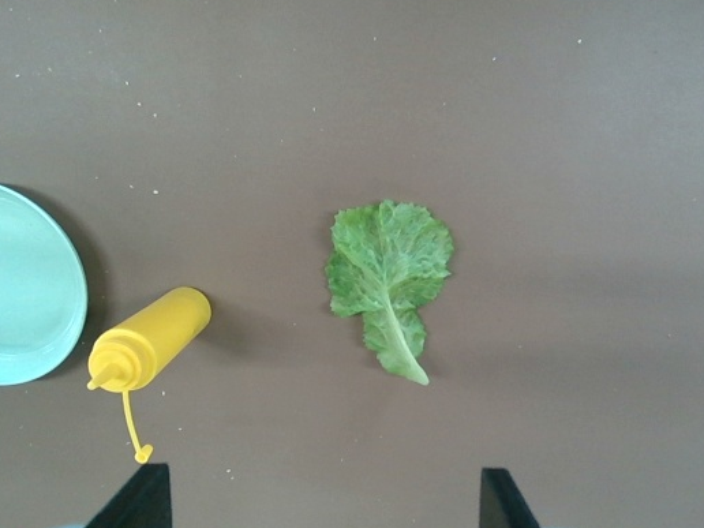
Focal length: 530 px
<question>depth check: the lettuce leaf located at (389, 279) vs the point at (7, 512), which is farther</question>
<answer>the point at (7, 512)</answer>
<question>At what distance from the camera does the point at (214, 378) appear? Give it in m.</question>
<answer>0.530 m</answer>
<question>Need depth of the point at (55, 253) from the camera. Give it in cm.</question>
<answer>50.4 cm</answer>
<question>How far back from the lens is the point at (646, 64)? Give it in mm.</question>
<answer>451 mm</answer>
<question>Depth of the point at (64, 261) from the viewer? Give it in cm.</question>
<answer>50.5 cm</answer>
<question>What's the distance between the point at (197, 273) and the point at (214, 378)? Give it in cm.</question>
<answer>10.9 cm</answer>
